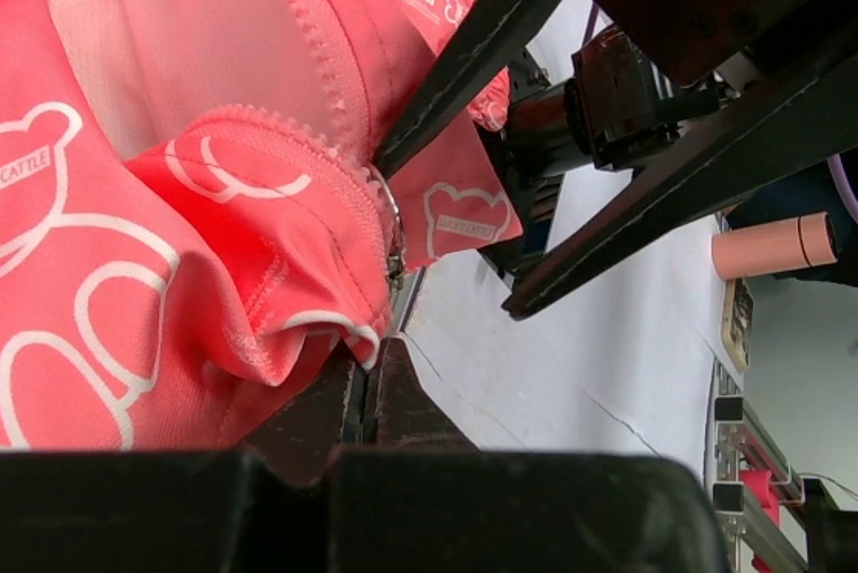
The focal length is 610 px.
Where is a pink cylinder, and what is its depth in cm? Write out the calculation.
Pixel: (772, 247)
Edges: (767, 224), (776, 272)
Size in the image = √((776 − 767)² + (272 − 224)²) = 49 px
Real size ≈ 6.5 cm
Depth = focal length × real size ÷ size in the image = 610 × 6.5 ÷ 49 = 80.9 cm
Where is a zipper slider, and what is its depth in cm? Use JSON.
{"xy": [395, 254], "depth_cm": 14.3}
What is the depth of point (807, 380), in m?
2.07
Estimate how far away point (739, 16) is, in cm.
13.3
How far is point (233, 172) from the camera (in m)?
0.12
